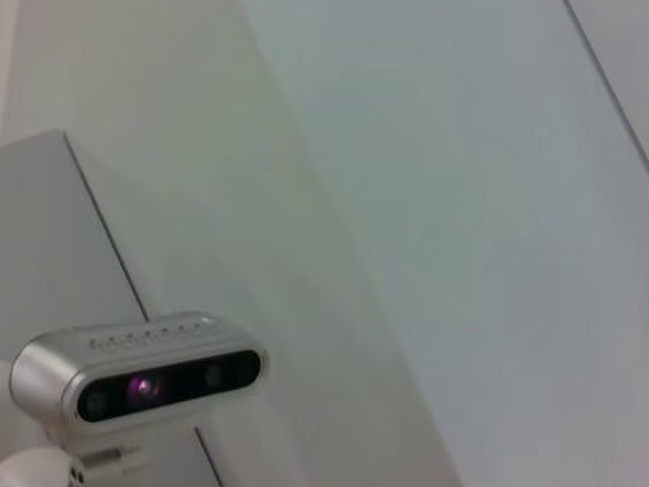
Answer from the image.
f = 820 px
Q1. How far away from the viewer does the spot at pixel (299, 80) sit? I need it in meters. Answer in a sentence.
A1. Relative to the camera, the spot at pixel (299, 80) sits at a depth of 0.85 m.

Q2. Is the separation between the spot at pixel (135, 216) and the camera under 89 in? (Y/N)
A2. Y

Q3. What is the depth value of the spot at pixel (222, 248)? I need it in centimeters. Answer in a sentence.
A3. From the viewpoint of this photo, the spot at pixel (222, 248) is 118 cm away.

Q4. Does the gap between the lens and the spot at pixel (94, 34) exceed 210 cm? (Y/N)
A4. N

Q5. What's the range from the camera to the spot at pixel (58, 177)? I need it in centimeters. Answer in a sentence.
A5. Along the camera's viewing axis, the spot at pixel (58, 177) is 176 cm out.

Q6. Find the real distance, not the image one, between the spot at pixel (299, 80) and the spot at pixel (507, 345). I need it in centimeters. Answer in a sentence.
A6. The 3D distance between the spot at pixel (299, 80) and the spot at pixel (507, 345) comes to 34 cm.

